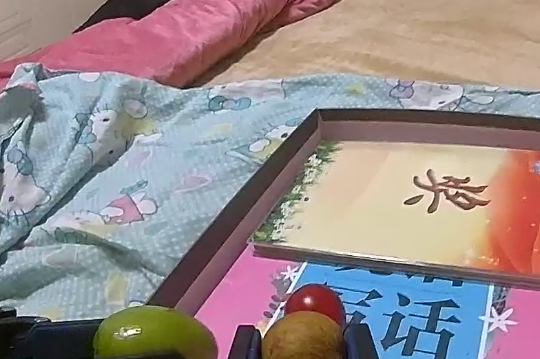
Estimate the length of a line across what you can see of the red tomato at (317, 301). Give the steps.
Physical span ≈ 2.7 cm
Edge pixels: (290, 295), (343, 308)
Span in pixels = √((343 - 290)² + (308 - 295)²) = 55 px
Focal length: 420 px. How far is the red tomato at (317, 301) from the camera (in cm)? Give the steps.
Depth = focal length × physical span / span in pixels = 420 × 2.7 / 55 = 20.6 cm
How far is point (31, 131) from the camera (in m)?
0.401
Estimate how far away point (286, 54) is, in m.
0.647
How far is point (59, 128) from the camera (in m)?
0.421
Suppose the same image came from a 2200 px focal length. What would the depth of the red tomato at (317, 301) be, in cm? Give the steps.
Depth = focal length × physical span / span in pixels = 2200 × 2.7 / 55 = 108.0 cm
